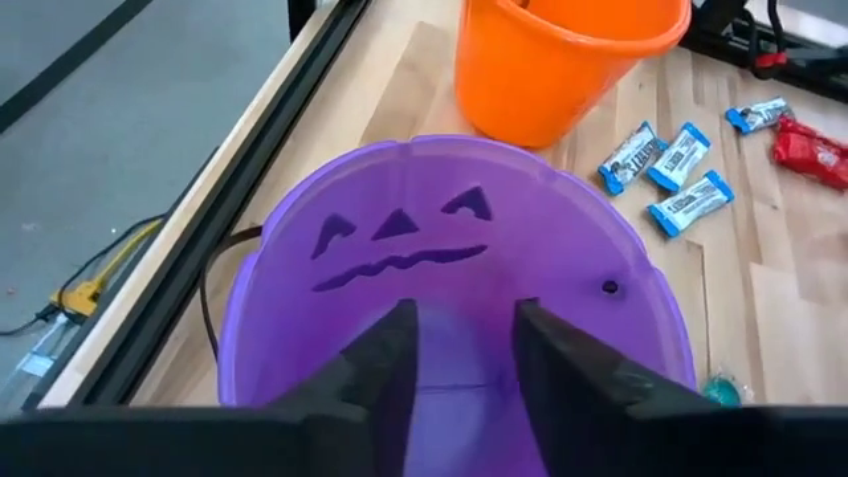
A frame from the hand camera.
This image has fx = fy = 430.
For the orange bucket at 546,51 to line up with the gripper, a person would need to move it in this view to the left.
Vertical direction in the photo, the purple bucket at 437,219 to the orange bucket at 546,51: up.
